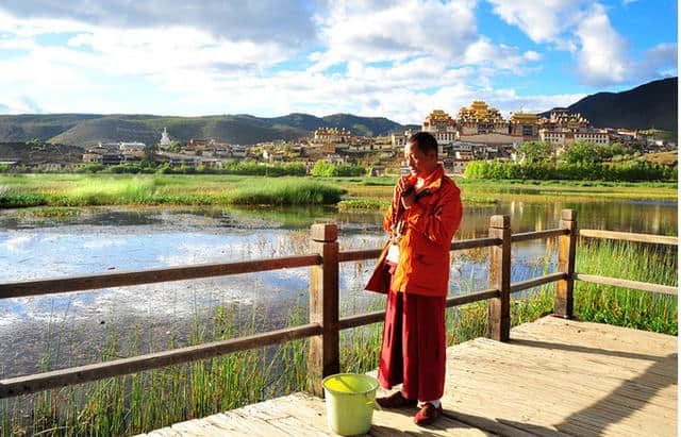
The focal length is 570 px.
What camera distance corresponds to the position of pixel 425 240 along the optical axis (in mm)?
3055

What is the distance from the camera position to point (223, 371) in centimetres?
449

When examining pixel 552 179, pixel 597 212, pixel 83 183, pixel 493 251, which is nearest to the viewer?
pixel 493 251

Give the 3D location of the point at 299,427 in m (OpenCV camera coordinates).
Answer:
(-0.23, 1.18, 3.21)

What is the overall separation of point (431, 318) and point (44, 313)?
269 inches

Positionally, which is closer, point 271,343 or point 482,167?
point 271,343

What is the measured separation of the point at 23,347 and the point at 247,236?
1089 cm

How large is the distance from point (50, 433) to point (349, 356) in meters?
2.46

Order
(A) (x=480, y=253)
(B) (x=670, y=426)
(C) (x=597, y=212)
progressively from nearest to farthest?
(B) (x=670, y=426) → (A) (x=480, y=253) → (C) (x=597, y=212)

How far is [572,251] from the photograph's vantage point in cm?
584

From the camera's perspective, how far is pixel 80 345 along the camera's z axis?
6395mm

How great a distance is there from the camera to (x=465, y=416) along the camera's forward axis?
11.1ft

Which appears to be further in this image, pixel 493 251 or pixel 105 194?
pixel 105 194

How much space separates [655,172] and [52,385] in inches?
2836

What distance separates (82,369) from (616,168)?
74.9 metres

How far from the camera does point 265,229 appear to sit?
19.5 metres

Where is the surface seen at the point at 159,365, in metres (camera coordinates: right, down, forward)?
(-0.95, 0.77, 2.99)

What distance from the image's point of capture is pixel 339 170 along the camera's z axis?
7906 cm

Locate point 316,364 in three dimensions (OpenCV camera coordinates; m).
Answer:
(-0.16, 0.95, 3.72)

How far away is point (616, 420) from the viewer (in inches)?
134

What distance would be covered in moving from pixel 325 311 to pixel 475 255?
9720 mm

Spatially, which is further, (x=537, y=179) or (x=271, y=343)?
(x=537, y=179)

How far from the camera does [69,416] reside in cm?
438
